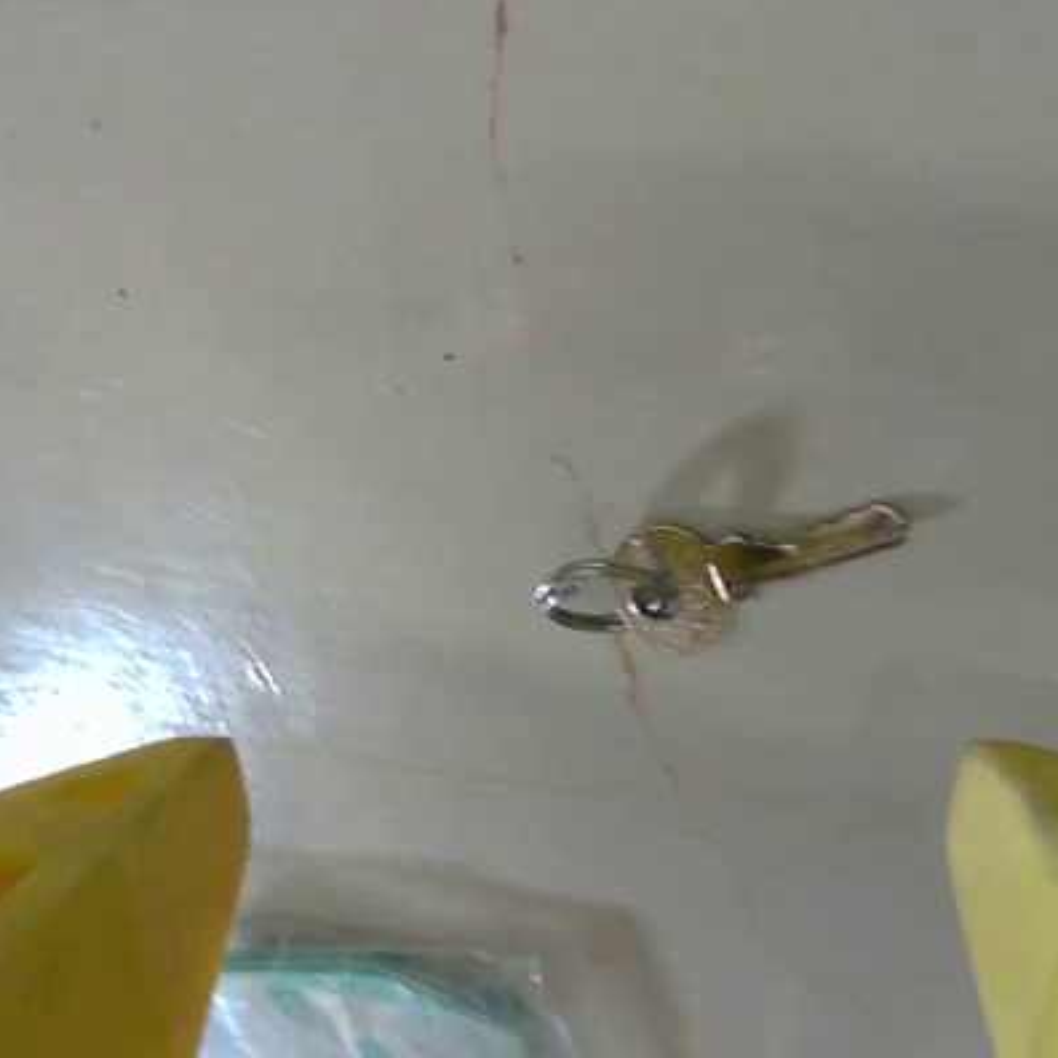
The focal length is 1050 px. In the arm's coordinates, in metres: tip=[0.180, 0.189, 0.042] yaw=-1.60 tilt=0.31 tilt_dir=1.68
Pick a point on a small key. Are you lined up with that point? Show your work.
Small key: at (685, 610)
Going straight down, the gripper lands at: (687, 579)
Offset right in the picture: about 0.000 m
Offset up in the picture: about -0.005 m
Picture right, in the arm's axes = (cos(yaw), sin(yaw)) = (cos(-1.60), sin(-1.60)) = (-0.029, -1.000)
Picture up, in the arm's axes = (-sin(yaw), cos(yaw)) = (1.000, -0.029)
Move = offset right * picture right + offset up * picture up = 0.000 * (-0.029, -1.000) + (-0.005) * (1.000, -0.029) = (-0.005, 0.000) m
New position = tip + move = (0.180, 0.189) + (-0.005, 0.000) = (0.175, 0.189) m
Distance to move = sqrt((-0.005)^2 + 0.000^2) = 0.005 m
Lined up (within 0.02 m)? 0.005 < 0.02, so yes
